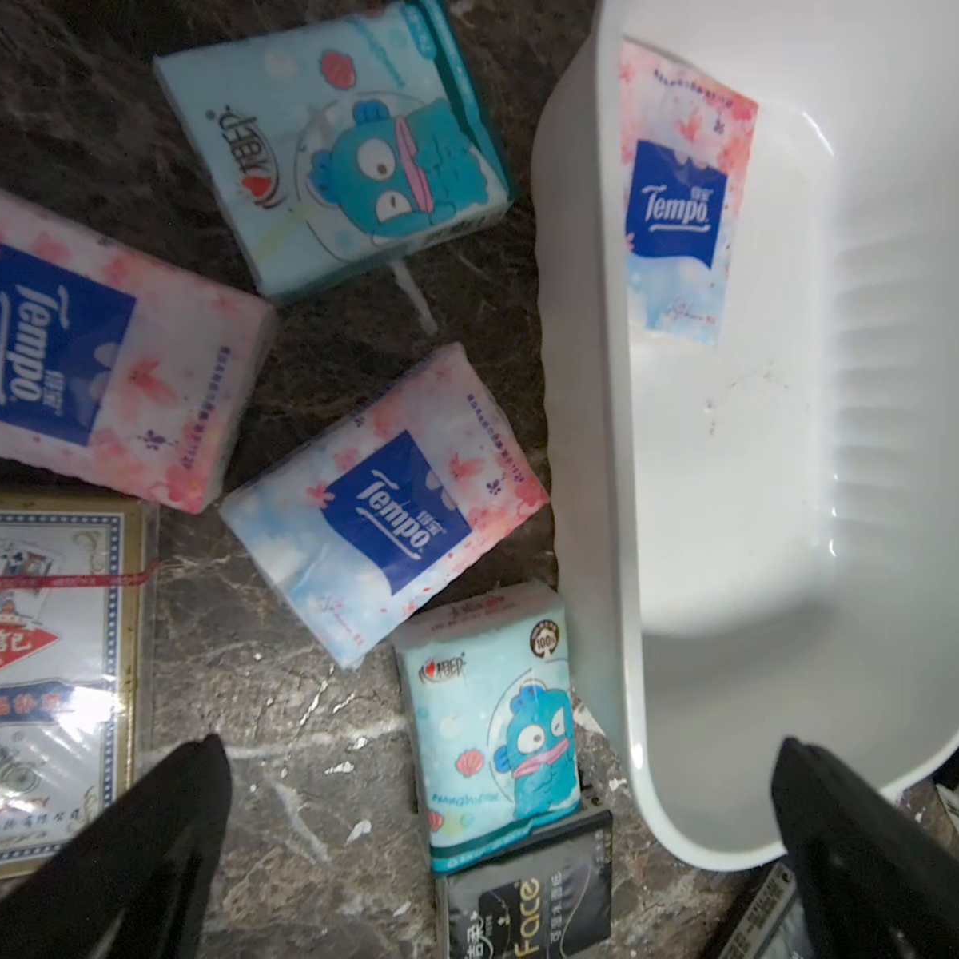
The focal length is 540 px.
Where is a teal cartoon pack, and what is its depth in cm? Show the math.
Pixel: (497, 724)
Edges: (414, 742), (573, 714)
Size in the image = sqrt((573 - 414)**2 + (742 - 714)**2) = 161 px
Actual size ~ 5.0 cm
Distance = focal length * actual size / size in the image = 540 * 5.0 / 161 = 16.8 cm
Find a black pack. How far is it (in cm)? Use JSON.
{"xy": [527, 896], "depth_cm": 18.1}
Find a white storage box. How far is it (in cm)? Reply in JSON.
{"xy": [839, 499], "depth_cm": 23.6}
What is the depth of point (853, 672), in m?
0.211
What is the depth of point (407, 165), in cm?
13.6
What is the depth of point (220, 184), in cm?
12.3
